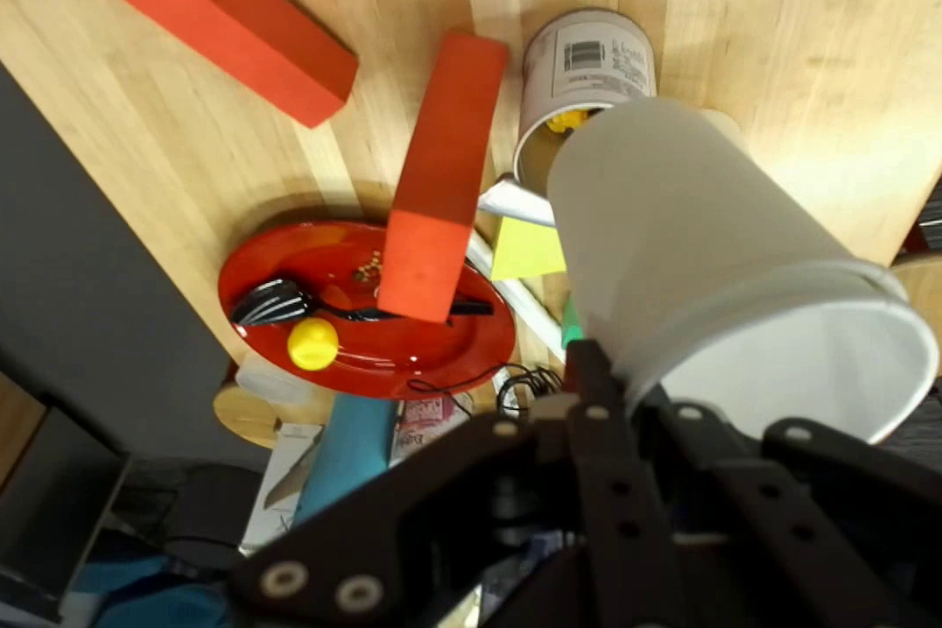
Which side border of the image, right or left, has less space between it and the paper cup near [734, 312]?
right
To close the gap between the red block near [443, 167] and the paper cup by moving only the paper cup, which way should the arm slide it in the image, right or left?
left
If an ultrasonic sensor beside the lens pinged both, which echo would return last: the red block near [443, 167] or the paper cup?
the red block
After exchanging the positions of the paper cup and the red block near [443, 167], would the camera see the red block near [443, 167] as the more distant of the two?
no
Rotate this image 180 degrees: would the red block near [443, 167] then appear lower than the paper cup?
yes
